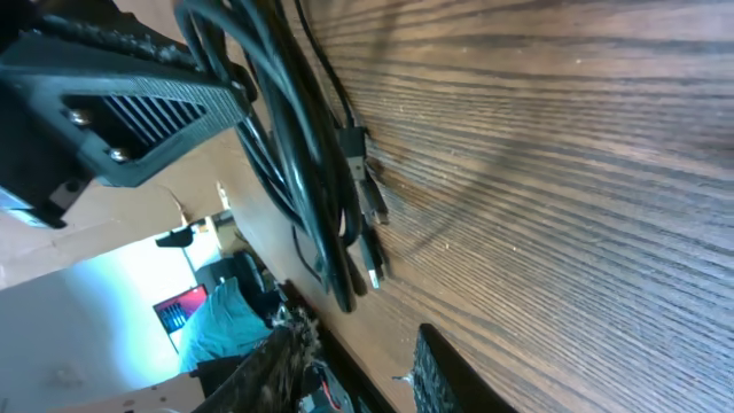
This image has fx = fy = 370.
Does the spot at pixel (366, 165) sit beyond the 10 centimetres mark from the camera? yes
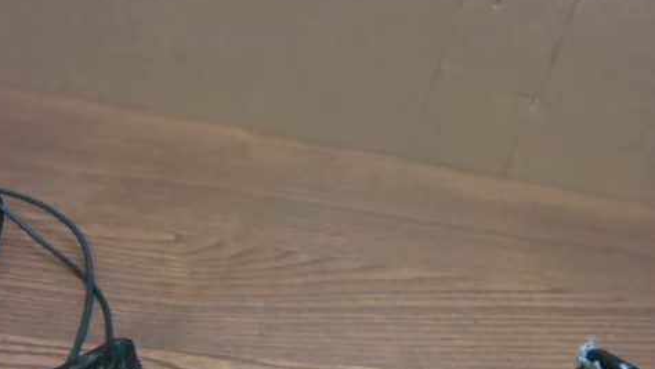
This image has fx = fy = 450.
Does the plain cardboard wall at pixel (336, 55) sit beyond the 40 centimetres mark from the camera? yes
